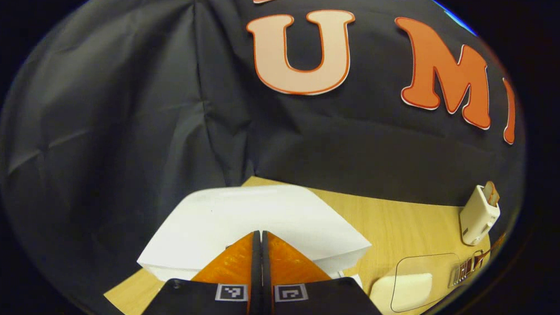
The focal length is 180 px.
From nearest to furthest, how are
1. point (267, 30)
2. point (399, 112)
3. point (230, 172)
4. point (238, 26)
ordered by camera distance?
1. point (399, 112)
2. point (267, 30)
3. point (238, 26)
4. point (230, 172)

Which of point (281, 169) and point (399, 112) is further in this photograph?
point (281, 169)

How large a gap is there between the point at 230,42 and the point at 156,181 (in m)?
0.679

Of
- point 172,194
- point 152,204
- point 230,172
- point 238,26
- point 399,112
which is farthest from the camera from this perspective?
point 230,172

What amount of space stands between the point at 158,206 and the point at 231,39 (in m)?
0.810

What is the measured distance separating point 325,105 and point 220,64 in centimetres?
45.9

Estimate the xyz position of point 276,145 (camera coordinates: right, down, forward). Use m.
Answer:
(-0.013, -0.051, 0.632)

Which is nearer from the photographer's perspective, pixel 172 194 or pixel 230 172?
pixel 172 194

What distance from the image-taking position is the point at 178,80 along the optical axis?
0.551 meters

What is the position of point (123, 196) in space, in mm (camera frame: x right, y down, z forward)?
(-550, 158, 434)

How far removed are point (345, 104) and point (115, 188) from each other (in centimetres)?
79.2

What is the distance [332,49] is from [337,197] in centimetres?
55.5

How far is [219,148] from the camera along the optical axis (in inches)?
27.54

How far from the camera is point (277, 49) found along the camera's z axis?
1.438ft

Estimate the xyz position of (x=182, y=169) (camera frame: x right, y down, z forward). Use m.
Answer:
(-0.387, 0.054, 0.628)

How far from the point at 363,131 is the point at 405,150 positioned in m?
0.146

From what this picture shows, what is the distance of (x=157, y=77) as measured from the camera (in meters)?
0.474

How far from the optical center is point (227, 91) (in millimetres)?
629

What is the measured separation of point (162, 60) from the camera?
1.529 feet

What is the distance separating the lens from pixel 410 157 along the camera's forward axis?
1.385 ft

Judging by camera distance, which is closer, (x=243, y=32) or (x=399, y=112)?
(x=399, y=112)

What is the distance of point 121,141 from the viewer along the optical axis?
411 mm

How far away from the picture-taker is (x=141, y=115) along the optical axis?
46.1 centimetres
